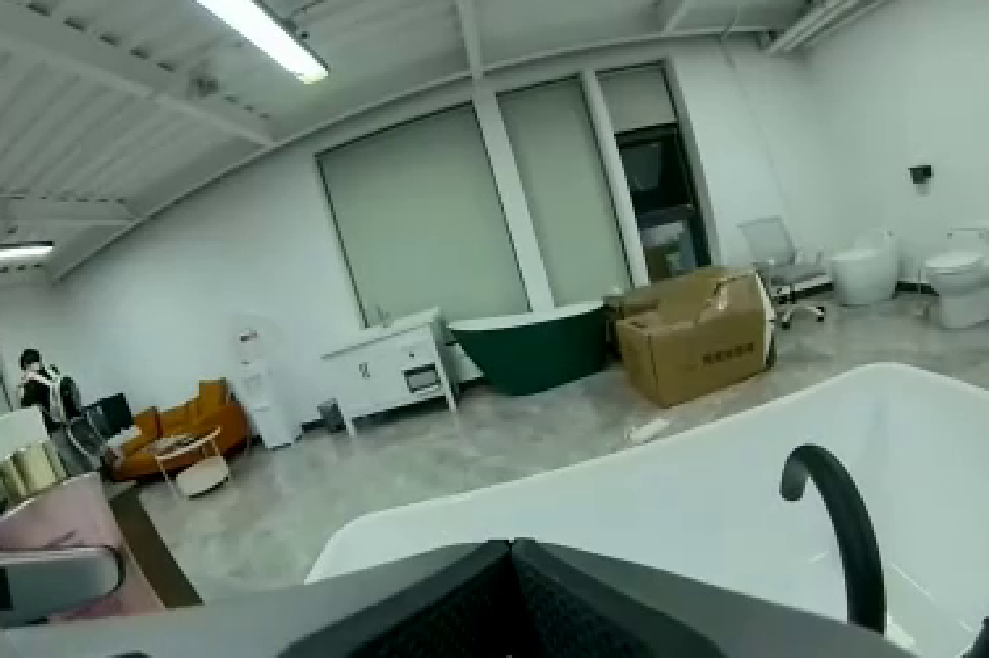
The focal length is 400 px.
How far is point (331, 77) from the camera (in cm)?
257.9
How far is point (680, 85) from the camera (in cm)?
315.1
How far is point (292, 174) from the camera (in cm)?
322.3
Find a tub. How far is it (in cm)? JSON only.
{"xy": [546, 347], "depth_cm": 293.0}
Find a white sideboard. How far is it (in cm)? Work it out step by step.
Location: (389, 365)
Endpoints: (379, 327), (397, 406)
Span in pixels = sqrt((397 - 379)^2 + (406 - 327)^2) = 81 px
Actual span: about 66.6 cm
Distance from the camera = focal length * actual span / span in pixels = 400 * 66.6 / 81 = 328.9 cm
